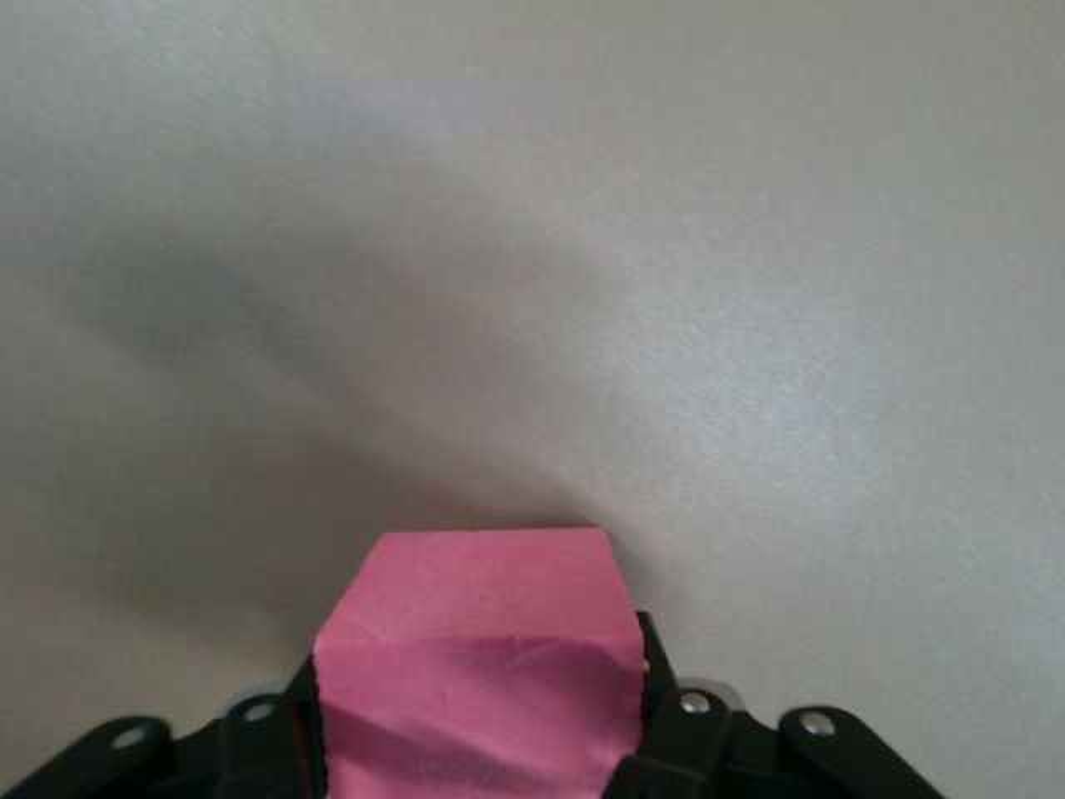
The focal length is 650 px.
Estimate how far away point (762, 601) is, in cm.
17.5
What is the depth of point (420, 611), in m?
0.125
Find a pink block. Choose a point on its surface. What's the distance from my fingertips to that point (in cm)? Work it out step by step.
Where the fingertips would meet: pixel (494, 636), depth ≈ 16.4 cm
Pink block: pixel (478, 656), depth ≈ 11.6 cm
Ahead = object depth - fingertip depth = 11.6 - 16.4 = -4.8 cm
Right of the fingertips ≈ 0.0 cm
Down from the fingertips ≈ -1.4 cm
Distance = √(ahead² + right² + down²) = √((-4.8)² + 0.0² + (-1.4)²) = 5.0 cm
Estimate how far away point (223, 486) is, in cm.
16.5
